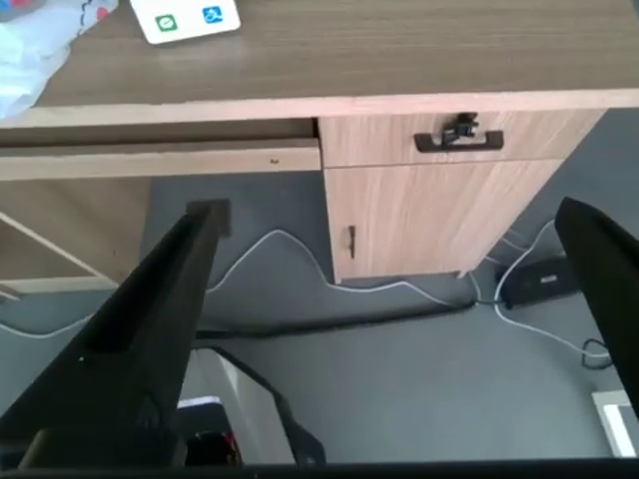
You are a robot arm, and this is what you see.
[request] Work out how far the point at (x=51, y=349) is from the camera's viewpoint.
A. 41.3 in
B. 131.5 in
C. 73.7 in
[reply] A. 41.3 in
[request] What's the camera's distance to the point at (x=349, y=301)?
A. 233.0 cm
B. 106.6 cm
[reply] B. 106.6 cm
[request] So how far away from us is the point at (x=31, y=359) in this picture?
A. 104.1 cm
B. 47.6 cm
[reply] A. 104.1 cm
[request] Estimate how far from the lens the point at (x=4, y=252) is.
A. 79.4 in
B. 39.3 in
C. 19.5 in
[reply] B. 39.3 in
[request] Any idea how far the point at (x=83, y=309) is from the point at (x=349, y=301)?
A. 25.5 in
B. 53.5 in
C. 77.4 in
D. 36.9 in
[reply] A. 25.5 in
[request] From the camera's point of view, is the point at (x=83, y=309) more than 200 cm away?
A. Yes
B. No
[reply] B. No
